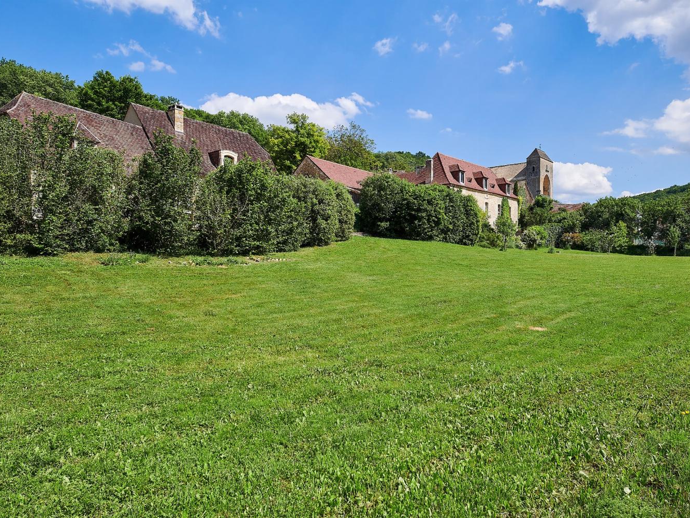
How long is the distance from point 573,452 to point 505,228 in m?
33.1

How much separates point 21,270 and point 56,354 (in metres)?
5.82

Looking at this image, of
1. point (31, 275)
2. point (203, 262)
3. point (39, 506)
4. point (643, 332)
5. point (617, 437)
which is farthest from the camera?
point (203, 262)

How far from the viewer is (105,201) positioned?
12723 mm

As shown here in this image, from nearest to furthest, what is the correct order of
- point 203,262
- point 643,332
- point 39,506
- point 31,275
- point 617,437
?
point 39,506, point 617,437, point 643,332, point 31,275, point 203,262

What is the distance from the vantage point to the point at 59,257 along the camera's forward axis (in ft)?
37.5

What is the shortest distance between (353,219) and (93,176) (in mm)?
13448

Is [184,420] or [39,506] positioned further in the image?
[184,420]

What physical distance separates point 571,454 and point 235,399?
350 cm

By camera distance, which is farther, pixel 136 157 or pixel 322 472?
pixel 136 157

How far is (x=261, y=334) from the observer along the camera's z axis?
7126 millimetres

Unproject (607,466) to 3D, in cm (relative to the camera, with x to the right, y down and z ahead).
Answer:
(221, 174, 326)

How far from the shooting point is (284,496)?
2948mm

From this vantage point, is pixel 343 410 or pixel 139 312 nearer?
pixel 343 410

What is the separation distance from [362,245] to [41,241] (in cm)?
1414

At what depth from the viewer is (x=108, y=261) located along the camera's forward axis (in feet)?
37.8

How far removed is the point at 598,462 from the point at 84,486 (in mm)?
4289

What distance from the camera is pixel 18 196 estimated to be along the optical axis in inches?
450

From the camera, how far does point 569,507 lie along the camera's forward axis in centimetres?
282

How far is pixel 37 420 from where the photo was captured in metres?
3.88

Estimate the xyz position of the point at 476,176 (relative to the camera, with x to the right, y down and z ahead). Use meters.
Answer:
(15.10, -9.46, 44.25)

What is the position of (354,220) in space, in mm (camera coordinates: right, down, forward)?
(633, -2563, 25243)

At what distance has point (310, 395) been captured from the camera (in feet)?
15.3
